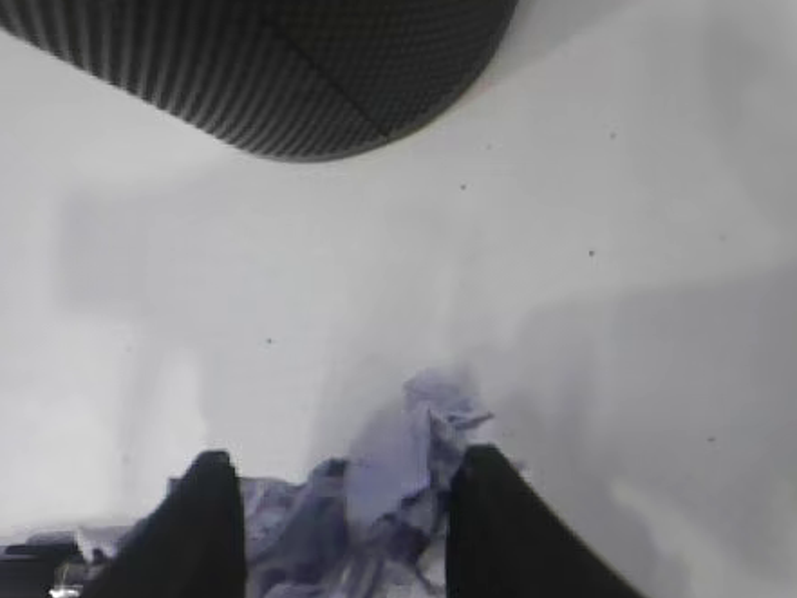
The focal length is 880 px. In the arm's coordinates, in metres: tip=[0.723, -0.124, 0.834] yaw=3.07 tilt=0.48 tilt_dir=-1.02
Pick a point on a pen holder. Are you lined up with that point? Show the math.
Pen holder: pixel (304, 24)
Where the gripper would land: (403, 417)
Gap right in the image ≈ 0.000 m
Gap up in the image ≈ 0.058 m
Image right, in the arm's axes = (cos(yaw), sin(yaw)) = (cos(3.07), sin(3.07)) = (-0.997, 0.072)
Image up, in the arm's axes = (-sin(yaw), cos(yaw)) = (-0.072, -0.997)
Move = gap right × image right + gap up × image up = 0.000 × (-0.997, 0.072) + 0.058 × (-0.072, -0.997) = (-0.004, -0.058) m
Goal = tip + move = (0.723, -0.124) + (-0.004, -0.058) = (0.719, -0.182) m
Distance to move = √((-0.004)² + (-0.058)²) = 0.058 m
Lined up (within 0.02 m)? 0.058 ≥ 0.02, so no
